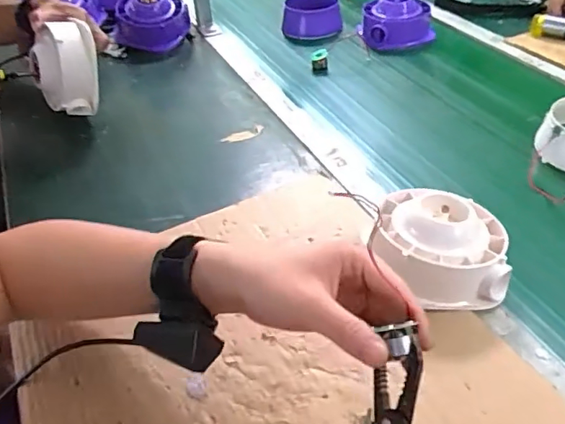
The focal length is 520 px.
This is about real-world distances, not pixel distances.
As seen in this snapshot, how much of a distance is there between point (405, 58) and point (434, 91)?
0.13 m

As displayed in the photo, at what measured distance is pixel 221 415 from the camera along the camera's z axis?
43.1 centimetres

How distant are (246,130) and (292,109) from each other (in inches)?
3.70

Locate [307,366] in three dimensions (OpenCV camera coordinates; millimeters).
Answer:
(22, 137, 461)

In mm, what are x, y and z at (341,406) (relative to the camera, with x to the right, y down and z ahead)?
(49, 161, 429)

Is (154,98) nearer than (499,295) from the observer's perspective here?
No

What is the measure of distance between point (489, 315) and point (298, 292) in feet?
0.84

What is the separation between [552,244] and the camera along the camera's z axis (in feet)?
1.98

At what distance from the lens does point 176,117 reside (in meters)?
0.84

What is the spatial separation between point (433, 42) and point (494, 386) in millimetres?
736

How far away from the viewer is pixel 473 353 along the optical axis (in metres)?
0.46

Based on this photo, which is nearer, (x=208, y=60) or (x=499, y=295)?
(x=499, y=295)

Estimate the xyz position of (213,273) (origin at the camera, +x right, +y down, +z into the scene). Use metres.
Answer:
(-0.050, 0.045, 0.376)

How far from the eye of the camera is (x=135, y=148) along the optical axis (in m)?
0.83

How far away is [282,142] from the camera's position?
74.9 cm

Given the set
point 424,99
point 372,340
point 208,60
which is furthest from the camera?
point 208,60

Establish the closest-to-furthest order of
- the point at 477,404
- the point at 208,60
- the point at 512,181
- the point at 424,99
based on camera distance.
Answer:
the point at 477,404 → the point at 512,181 → the point at 424,99 → the point at 208,60

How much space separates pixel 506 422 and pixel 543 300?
187 millimetres

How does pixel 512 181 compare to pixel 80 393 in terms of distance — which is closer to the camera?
pixel 80 393

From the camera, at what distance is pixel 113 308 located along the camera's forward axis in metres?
0.45

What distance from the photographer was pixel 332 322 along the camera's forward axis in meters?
0.33

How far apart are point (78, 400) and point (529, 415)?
0.38 metres

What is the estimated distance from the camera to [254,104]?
2.702ft
